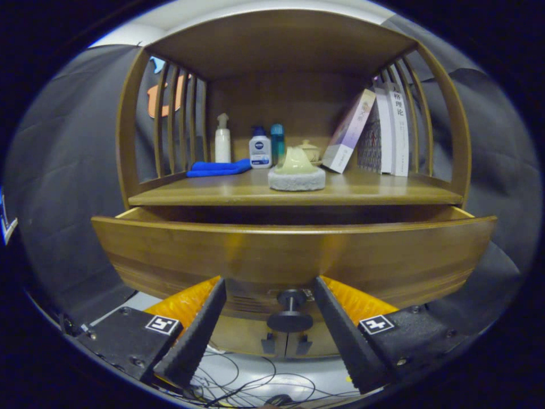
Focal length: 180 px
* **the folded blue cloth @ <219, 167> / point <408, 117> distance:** 46 centimeters
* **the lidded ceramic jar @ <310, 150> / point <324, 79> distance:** 30 centimeters
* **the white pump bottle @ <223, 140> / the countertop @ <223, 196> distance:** 34 centimeters
